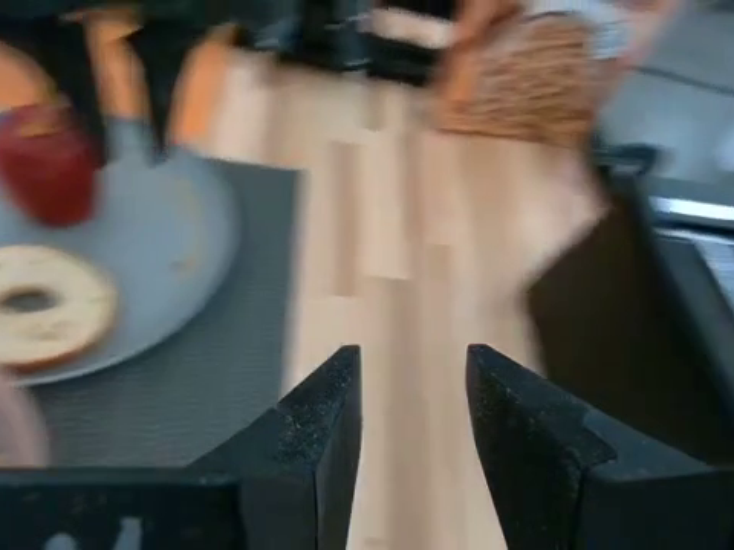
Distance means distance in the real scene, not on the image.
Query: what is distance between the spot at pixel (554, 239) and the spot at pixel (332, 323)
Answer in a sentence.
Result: The spot at pixel (554, 239) and the spot at pixel (332, 323) sit about 27.9 centimeters from each other.
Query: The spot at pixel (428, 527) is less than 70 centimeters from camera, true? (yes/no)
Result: yes
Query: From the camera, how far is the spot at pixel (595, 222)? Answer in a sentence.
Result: From where the picture was taken, the spot at pixel (595, 222) is about 39.2 centimeters away.
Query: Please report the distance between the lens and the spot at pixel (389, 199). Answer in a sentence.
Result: The z-distance from the camera to the spot at pixel (389, 199) is 51.2 centimeters.
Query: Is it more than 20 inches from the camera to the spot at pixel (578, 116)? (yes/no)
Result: yes
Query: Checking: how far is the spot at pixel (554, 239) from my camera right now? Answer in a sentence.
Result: The distance between the lens and the spot at pixel (554, 239) is 54.2 centimeters.
